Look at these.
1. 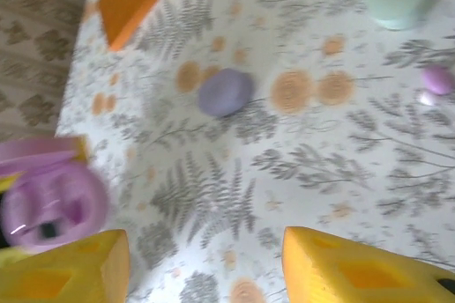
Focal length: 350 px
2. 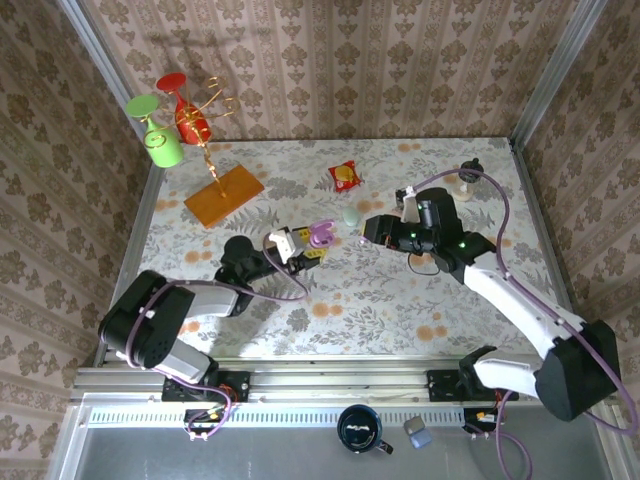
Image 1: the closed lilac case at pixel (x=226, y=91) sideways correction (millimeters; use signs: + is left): -24
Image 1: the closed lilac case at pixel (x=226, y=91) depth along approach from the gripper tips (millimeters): 246
